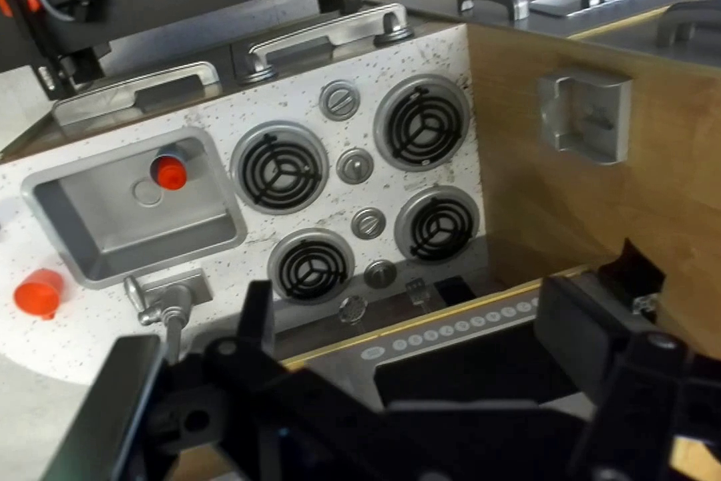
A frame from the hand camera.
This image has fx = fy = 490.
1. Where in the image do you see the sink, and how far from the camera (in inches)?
(x=112, y=214), 28 in
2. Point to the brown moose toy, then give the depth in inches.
No brown moose toy in view, so I can't say.
